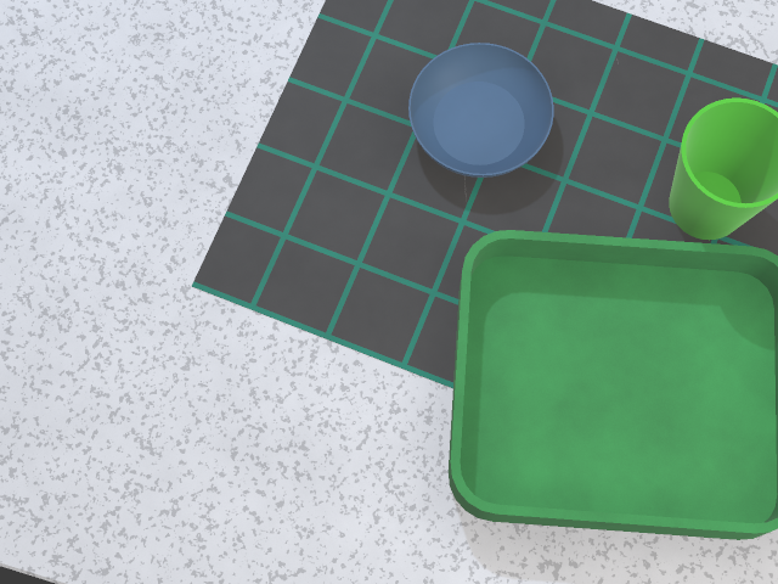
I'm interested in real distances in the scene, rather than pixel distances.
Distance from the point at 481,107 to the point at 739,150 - 19 centimeters
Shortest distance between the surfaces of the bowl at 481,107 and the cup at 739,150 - 9 centimeters
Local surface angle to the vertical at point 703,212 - 7°
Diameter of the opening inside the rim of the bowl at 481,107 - 10 centimeters
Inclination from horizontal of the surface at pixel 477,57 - 57°
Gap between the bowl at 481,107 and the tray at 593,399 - 5 centimeters
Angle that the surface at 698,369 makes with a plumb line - 90°
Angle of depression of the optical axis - 73°
